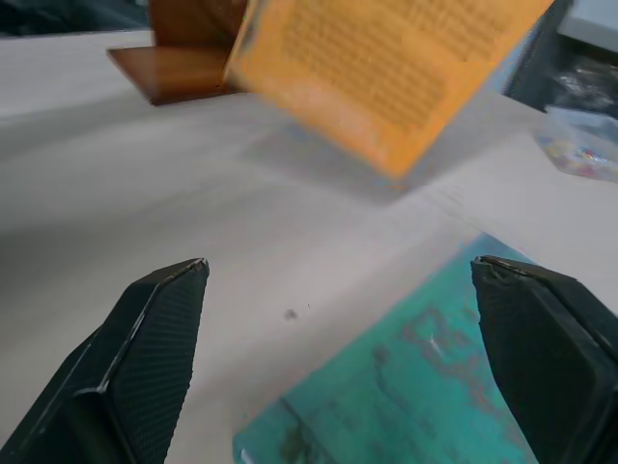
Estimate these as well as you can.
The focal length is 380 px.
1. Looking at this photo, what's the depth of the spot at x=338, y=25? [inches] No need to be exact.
12 inches.
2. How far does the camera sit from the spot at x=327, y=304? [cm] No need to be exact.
25 centimeters.
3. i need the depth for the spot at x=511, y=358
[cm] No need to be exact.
8 centimeters.
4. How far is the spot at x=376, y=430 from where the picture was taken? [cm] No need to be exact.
18 centimeters.
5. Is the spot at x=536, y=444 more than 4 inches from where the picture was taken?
No.
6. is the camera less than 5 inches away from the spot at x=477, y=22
No.
